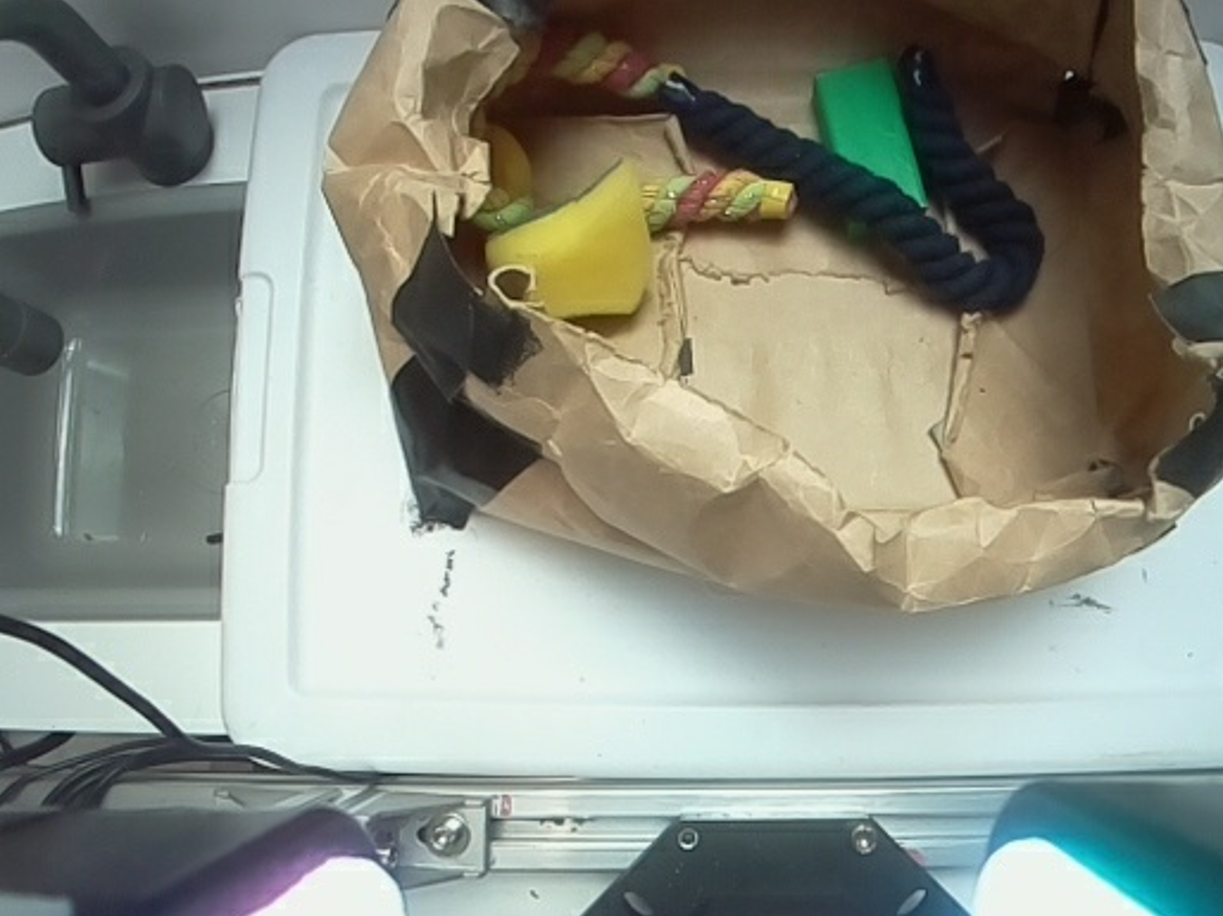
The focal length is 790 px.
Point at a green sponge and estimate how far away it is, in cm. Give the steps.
Location: (867, 124)
Endpoints: (835, 152), (906, 132)
Size in the image = sqrt((906 - 835)^2 + (152 - 132)^2) = 74 px
Real size: about 2.7 cm
Depth = focal length * real size / size in the image = 790 * 2.7 / 74 = 28.8 cm
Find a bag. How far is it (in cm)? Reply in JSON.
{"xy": [729, 446], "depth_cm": 18.7}
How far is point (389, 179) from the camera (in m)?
0.195
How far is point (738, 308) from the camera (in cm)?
29.7
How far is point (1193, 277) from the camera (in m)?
0.190
